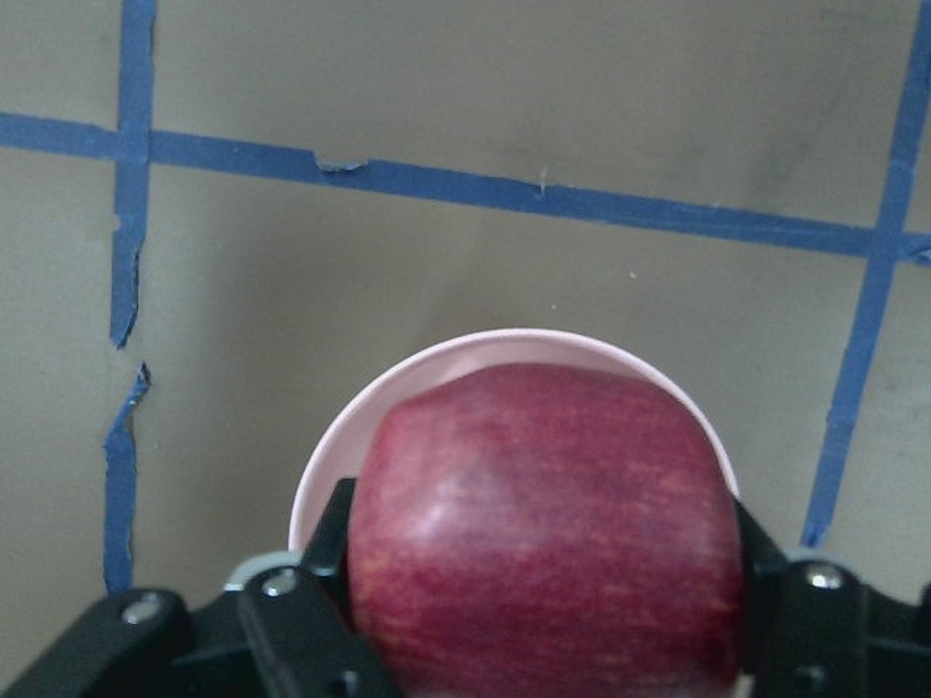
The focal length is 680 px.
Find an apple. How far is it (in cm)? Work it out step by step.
Position in the image: (544, 538)
Endpoints: (349, 530), (736, 530)
Span in pixels = 736 − 349 = 387 px
Physical span ≈ 6.9 cm
Distance from the camera = focal length × physical span ÷ span in pixels = 680 × 6.9 ÷ 387 = 12.1 cm
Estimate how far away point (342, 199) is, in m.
0.21
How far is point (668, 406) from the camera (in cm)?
13.6
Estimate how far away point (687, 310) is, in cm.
22.6
